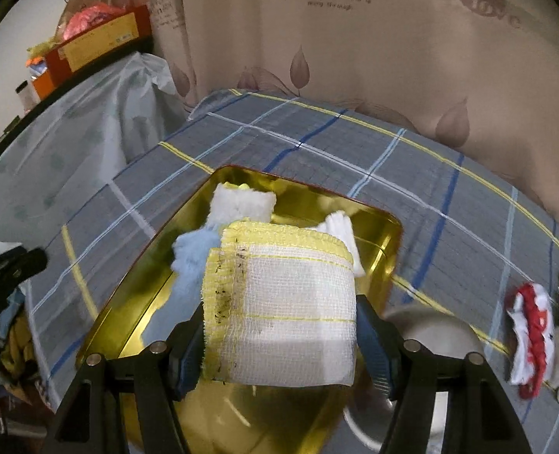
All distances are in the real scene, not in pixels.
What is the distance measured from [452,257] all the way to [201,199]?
0.825 feet

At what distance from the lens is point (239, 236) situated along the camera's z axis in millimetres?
103

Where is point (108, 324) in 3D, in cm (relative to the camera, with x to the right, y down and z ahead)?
(-13.6, 7.5, 13.9)

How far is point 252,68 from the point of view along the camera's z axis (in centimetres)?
43.2

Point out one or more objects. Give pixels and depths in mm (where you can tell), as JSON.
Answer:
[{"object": "steel bowl", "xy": [435, 329], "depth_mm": 121}, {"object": "red-and-white cloth", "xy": [530, 335]}, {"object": "gold tray", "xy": [139, 323], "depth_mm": 173}]

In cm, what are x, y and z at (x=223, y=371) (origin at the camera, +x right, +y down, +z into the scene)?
(-2.2, 5.5, 7.7)

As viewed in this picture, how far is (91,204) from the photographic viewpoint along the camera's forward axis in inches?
11.06

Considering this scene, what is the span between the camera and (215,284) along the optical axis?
93 mm

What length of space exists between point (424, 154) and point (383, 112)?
0.10 m

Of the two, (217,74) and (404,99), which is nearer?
(404,99)

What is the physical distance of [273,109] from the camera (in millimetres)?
384

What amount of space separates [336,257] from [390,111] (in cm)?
33.0

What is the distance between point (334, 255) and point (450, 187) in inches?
9.80

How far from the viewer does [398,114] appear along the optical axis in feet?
1.04

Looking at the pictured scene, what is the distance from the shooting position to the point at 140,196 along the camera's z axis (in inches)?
10.89

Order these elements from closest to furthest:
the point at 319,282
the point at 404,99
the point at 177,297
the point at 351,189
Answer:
1. the point at 319,282
2. the point at 177,297
3. the point at 351,189
4. the point at 404,99

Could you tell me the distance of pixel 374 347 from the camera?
76mm

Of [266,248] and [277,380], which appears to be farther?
[266,248]
